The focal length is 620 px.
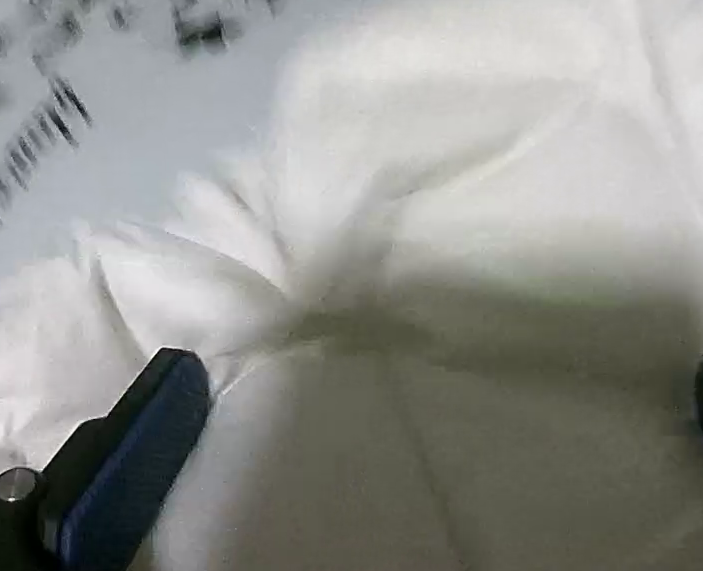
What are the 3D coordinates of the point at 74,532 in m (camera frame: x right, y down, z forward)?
(-0.038, 0.034, 0.073)

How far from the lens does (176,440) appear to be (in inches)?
4.30

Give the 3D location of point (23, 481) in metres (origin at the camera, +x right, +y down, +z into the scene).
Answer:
(-0.048, 0.030, 0.078)

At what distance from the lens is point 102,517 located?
0.08 meters

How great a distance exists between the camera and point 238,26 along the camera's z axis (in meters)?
0.33

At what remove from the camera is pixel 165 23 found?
1.123 ft

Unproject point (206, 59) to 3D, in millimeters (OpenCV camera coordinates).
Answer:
(-82, -119, 313)

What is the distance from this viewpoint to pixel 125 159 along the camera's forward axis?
273 mm

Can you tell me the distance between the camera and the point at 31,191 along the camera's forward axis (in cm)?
26.8

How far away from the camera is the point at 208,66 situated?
30.9cm

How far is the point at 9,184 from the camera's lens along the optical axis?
10.76 inches

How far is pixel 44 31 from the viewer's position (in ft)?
1.18
